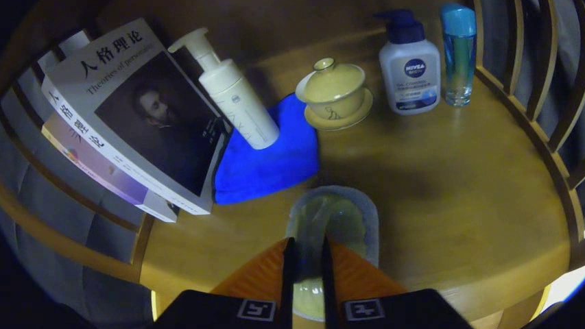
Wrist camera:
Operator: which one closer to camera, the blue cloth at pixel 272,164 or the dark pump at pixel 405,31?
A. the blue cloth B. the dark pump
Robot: B
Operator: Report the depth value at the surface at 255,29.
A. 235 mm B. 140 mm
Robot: A
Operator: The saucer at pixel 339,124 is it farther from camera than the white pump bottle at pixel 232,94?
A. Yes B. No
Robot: A
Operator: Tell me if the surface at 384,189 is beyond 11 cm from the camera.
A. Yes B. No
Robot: A
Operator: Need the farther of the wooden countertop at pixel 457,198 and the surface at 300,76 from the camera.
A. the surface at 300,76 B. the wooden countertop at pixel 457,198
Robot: A
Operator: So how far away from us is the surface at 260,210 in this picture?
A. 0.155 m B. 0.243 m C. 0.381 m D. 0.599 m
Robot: B
